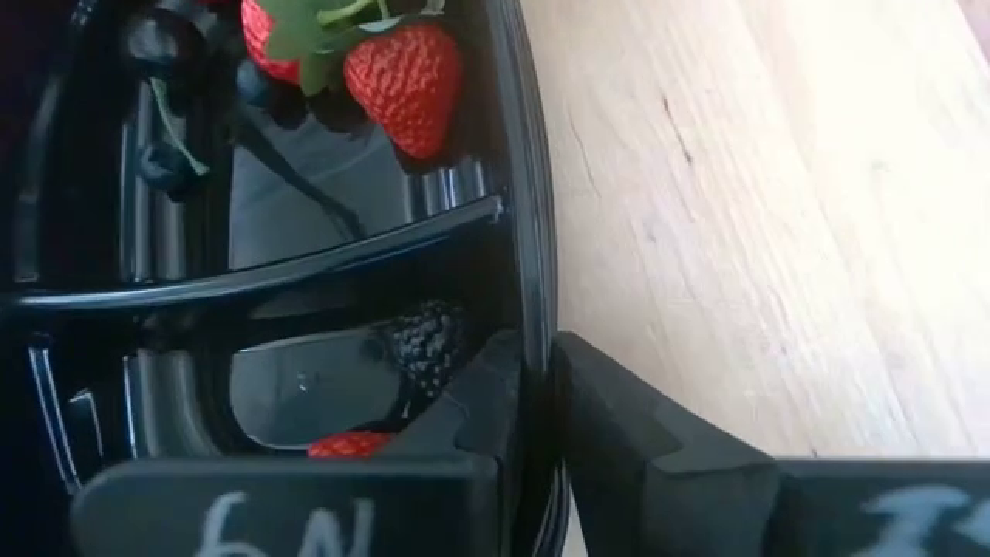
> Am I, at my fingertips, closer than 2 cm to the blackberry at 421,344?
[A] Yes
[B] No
B
